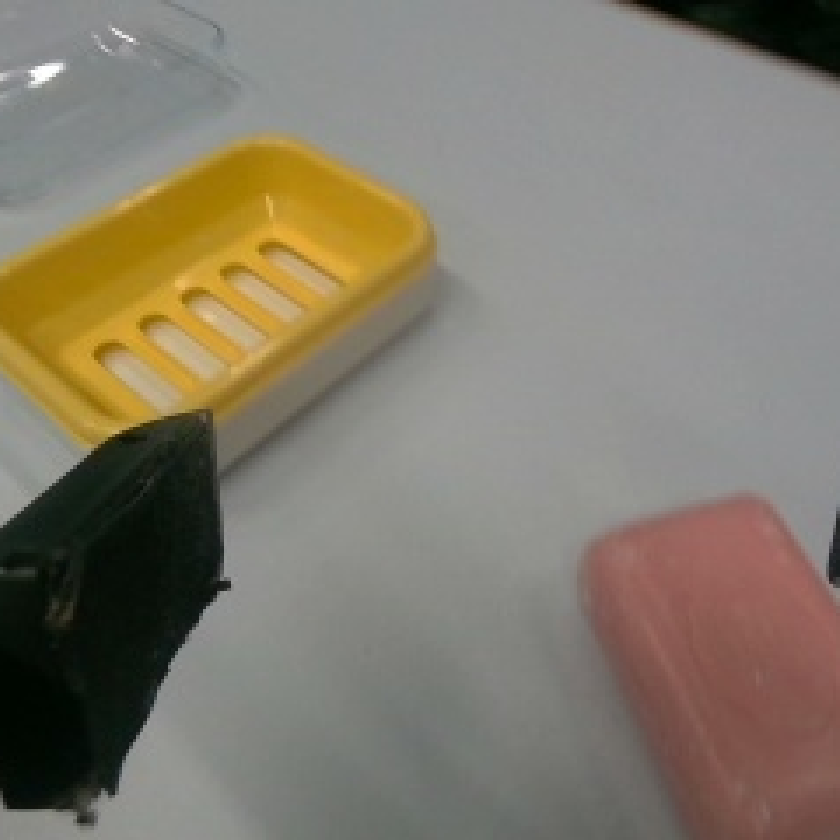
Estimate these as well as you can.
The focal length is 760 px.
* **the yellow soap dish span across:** 5.1 inches
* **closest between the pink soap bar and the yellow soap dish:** the pink soap bar
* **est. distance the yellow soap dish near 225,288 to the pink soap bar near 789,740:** 8.4 inches
